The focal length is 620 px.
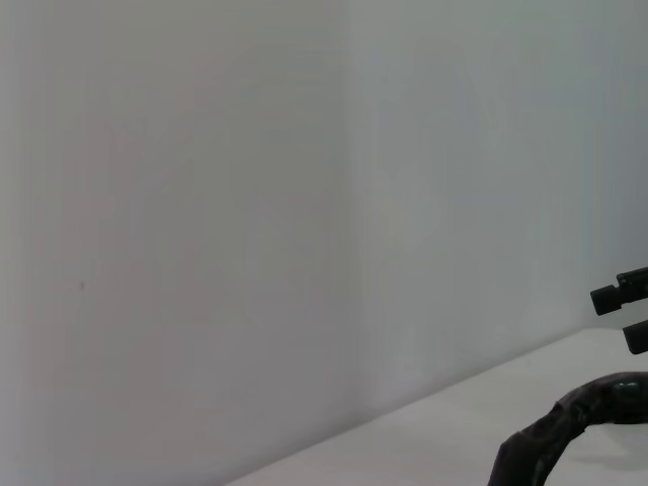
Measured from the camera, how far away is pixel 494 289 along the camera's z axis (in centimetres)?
66.5

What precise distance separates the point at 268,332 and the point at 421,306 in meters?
0.18

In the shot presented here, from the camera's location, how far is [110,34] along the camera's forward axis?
36.9 centimetres

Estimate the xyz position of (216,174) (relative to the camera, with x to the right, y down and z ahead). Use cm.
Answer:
(-7.0, -4.9, 42.8)

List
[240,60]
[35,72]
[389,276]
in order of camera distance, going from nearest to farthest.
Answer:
[35,72], [240,60], [389,276]

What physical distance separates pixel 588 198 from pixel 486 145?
8.83 inches

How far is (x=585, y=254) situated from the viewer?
783mm

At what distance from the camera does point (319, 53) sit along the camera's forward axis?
18.61 inches

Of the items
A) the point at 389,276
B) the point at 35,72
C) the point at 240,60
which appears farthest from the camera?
the point at 389,276

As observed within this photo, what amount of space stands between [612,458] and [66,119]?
445 mm

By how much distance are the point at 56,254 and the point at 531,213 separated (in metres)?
0.51

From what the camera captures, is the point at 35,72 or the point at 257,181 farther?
the point at 257,181

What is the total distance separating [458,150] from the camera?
59.7cm

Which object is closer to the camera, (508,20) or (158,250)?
(158,250)

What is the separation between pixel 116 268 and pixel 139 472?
0.453 feet

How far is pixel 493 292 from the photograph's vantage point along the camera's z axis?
2.178ft

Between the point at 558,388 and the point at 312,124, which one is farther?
the point at 558,388

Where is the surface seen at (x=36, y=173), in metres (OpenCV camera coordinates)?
(-0.158, -0.041, 0.352)

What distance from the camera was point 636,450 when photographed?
0.48 metres

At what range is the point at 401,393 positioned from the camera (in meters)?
0.58

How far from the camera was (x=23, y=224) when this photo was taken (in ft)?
1.15

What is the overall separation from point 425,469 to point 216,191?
0.823 ft

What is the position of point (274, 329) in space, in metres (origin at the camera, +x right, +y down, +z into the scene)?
(-0.033, 0.065, 0.476)
